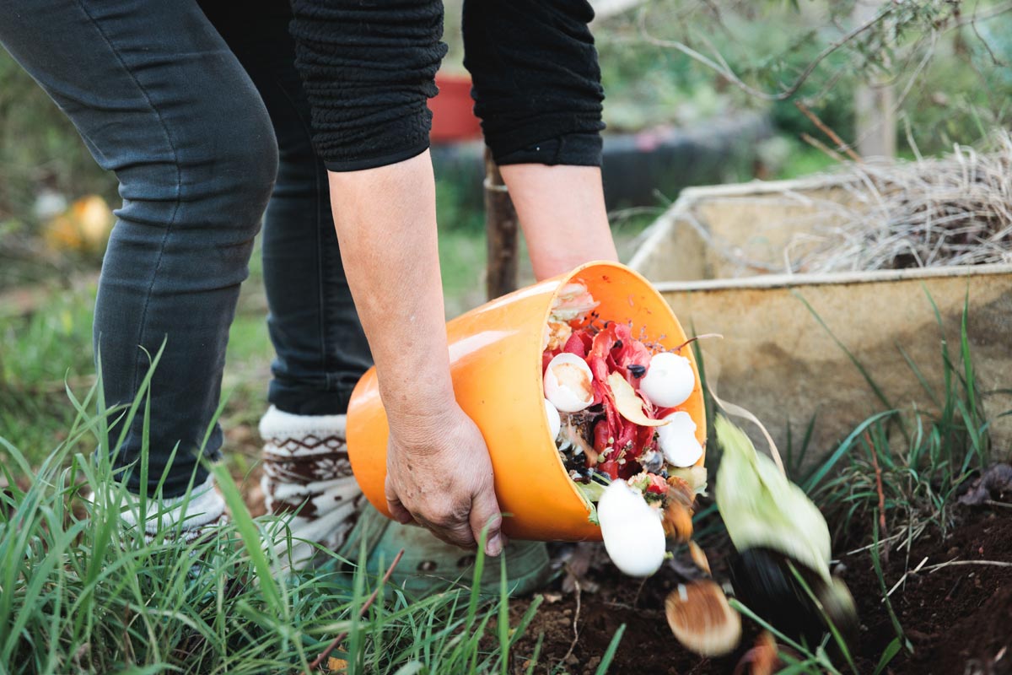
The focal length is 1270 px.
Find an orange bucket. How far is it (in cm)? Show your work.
Position in the image: (521, 396)
Edge pixels: (375, 505), (658, 295)
Size in pixels = sqrt((658 - 375)^2 + (505 - 295)^2) = 352 px
True size: about 22.3 cm
Distance = focal length * true size / size in pixels = 1270 * 22.3 / 352 = 80.5 cm
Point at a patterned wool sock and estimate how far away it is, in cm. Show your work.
Position in the image: (309, 478)
Edge pixels: (293, 414), (325, 548)
Size in pixels = sqrt((325 - 293)^2 + (548 - 414)^2) = 138 px
True size: about 11.1 cm
Distance = focal length * true size / size in pixels = 1270 * 11.1 / 138 = 102.2 cm
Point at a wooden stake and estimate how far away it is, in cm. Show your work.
Position in the image: (499, 233)
Edge pixels: (487, 148), (503, 294)
Size in pixels = sqrt((503 - 487)^2 + (294 - 148)^2) = 147 px
True size: about 13.5 cm
Distance = focal length * true size / size in pixels = 1270 * 13.5 / 147 = 116.6 cm
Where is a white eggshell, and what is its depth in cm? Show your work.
Position in the image: (631, 531)
Edge pixels: (611, 482), (648, 575)
Size in pixels = sqrt((648 - 611)^2 + (575 - 482)^2) = 100 px
True size: about 6.1 cm
Distance = focal length * true size / size in pixels = 1270 * 6.1 / 100 = 77.5 cm
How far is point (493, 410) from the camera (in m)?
0.795
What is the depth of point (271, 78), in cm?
95.4
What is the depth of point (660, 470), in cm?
84.1
